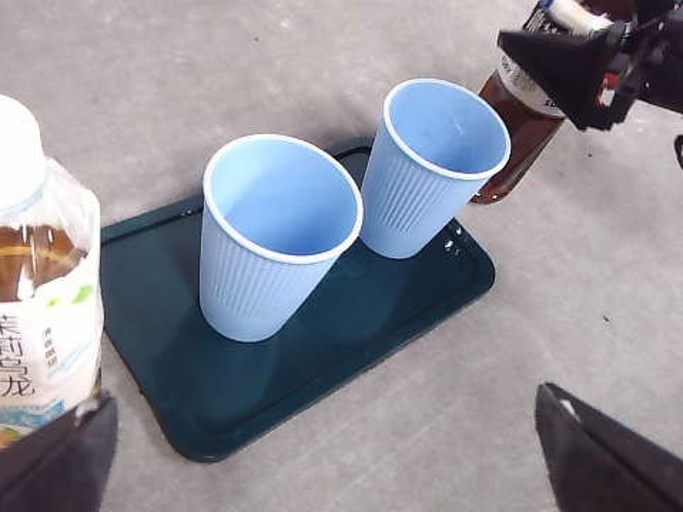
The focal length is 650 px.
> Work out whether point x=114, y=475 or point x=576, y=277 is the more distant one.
point x=576, y=277
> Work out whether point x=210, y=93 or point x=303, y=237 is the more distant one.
point x=210, y=93
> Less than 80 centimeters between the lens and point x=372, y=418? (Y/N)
Y
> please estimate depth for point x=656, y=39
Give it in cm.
roughly 38.6 centimeters
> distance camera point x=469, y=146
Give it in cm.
roughly 43.2 centimeters
